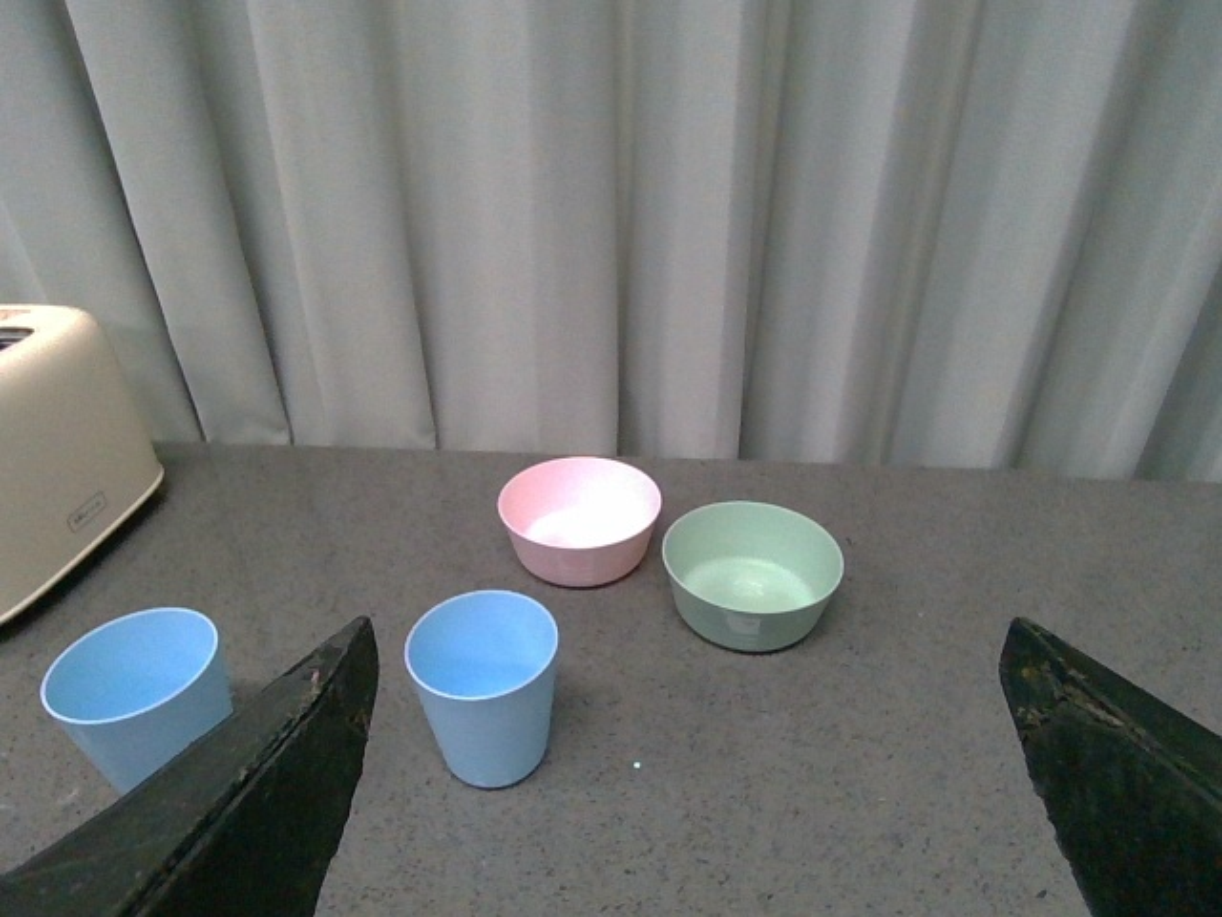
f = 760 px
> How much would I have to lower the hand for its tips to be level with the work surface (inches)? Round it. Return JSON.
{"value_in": 11}
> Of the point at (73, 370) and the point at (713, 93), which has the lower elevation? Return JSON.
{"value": "point at (73, 370)"}
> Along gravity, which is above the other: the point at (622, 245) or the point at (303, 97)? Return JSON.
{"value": "point at (303, 97)"}
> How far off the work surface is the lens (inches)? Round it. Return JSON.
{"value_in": 14}
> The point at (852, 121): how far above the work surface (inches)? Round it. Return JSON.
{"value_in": 12}
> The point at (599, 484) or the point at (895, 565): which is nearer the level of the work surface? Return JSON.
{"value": "point at (895, 565)"}
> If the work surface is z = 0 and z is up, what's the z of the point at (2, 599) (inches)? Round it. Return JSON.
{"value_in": 1}
